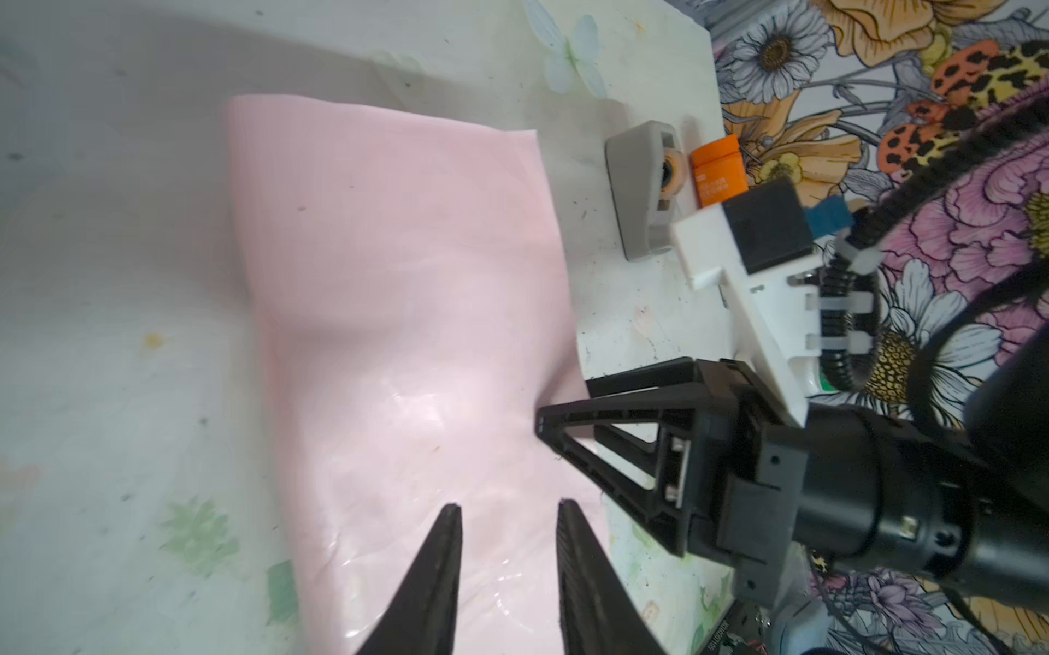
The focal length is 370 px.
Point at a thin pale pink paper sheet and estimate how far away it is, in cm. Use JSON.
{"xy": [399, 233], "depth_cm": 14.9}
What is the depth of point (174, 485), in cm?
16.1
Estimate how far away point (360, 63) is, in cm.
22.7
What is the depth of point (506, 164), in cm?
19.2
